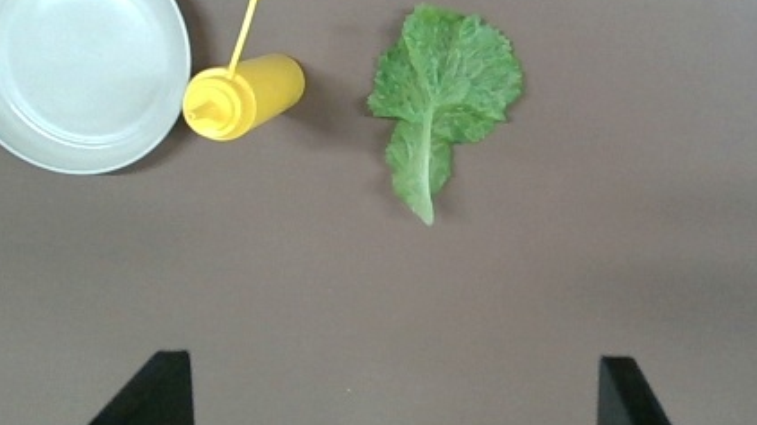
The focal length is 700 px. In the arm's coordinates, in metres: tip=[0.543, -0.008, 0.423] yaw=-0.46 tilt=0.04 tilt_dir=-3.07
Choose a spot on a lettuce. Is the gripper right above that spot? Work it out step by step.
Lettuce: pixel (443, 90)
Spot straight below the gripper: (447, 124)
Error right in the image: about -0.002 m
Error up in the image: about 0.029 m
Image right, in the arm's axes = (cos(yaw), sin(yaw)) = (cos(-0.46), sin(-0.46)) = (0.896, -0.444)
Image up, in the arm's axes = (-sin(yaw), cos(yaw)) = (0.444, 0.896)
Move = error right * image right + error up * image up = -0.002 * (0.896, -0.444) + 0.029 * (0.444, 0.896) = (0.011, 0.027) m
New position = tip + move = (0.543, -0.008) + (0.011, 0.027) = (0.554, 0.019) m
Distance to move = sqrt(0.011^2 + 0.027^2) = 0.029 m
Lined up (within 0.02 m)? 0.029 >= 0.02, so no
